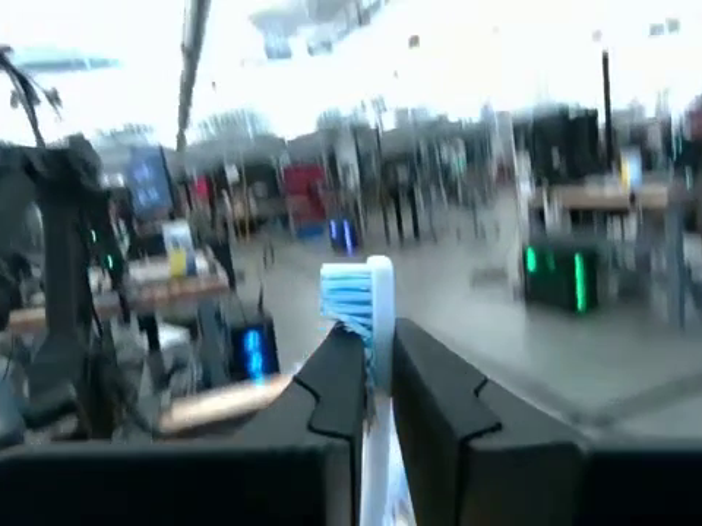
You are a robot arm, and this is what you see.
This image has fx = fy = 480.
[INFO] the point at [578, 197] z distance from camera: 323 cm
[INFO] range to the point at [497, 184]: 529 cm
[INFO] the point at [673, 379] distance from viewpoint: 228 cm
[INFO] the point at [50, 231] depth from viewpoint: 54 cm
[INFO] depth reading for the point at [168, 70]: 458 cm
